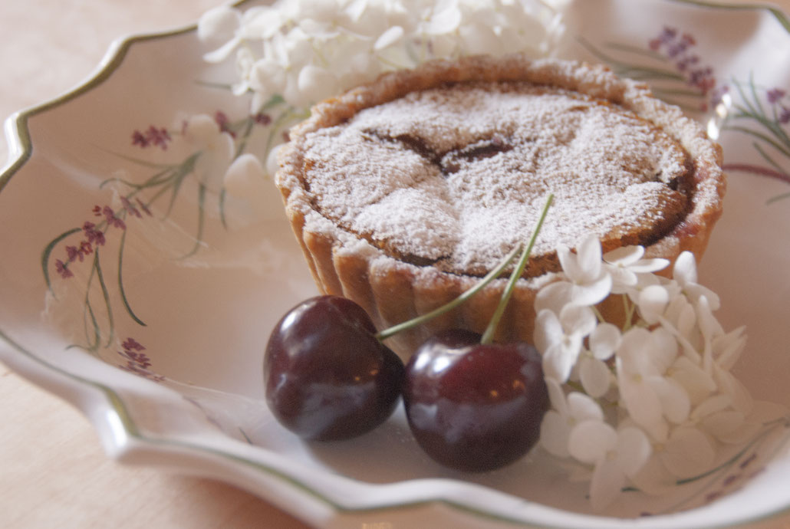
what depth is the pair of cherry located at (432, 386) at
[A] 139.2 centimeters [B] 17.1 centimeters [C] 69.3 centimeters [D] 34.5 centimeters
B
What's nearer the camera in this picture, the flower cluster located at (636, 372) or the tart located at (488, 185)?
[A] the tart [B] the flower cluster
B
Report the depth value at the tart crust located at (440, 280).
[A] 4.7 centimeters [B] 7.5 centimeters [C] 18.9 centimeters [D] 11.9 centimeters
C
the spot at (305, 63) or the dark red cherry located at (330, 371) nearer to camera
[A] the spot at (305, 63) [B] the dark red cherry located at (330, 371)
B
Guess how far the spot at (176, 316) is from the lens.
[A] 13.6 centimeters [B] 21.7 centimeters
B
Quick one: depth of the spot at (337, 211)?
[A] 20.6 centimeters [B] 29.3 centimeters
A
